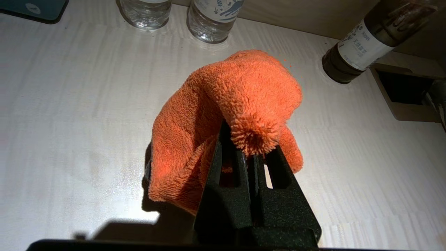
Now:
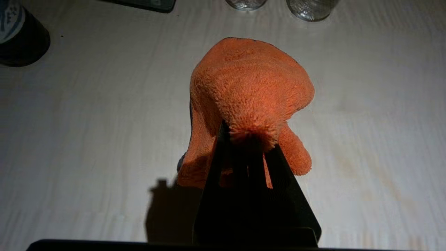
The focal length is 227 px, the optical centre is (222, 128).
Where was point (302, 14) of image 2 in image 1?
[202, 36]
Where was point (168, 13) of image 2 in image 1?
[52, 24]
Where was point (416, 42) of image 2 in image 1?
[296, 65]
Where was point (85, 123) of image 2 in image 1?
out of view
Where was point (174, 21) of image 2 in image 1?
[59, 34]
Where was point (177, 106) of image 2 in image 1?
[63, 127]
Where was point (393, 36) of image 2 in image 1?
[279, 59]
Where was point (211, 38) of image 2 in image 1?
[107, 54]
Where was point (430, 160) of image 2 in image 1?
[319, 160]
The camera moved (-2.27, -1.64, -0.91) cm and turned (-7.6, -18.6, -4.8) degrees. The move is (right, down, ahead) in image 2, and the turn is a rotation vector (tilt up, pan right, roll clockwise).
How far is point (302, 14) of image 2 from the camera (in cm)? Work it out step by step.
In image 1: (202, 36)
Lens distortion: small
Without the rotation = (202, 36) rotated by (7.6, 18.6, 4.8) degrees = (288, -3)
Shift in y = -3 - 14 = -17 px
Pixels from centre = -3 - 128 = -131 px
Depth = (focal length * move down - pixels from centre * move ahead) / shift = (227 * (-1.64) - (-131) * (-0.91)) / (-17) = (-372.28 - 119.21) / (-17) = -491.49 / (-17) = 28.9 cm
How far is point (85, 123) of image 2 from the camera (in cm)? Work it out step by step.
In image 1: out of view, so can't triangulate
Depth by eye ≈ 24.5 cm
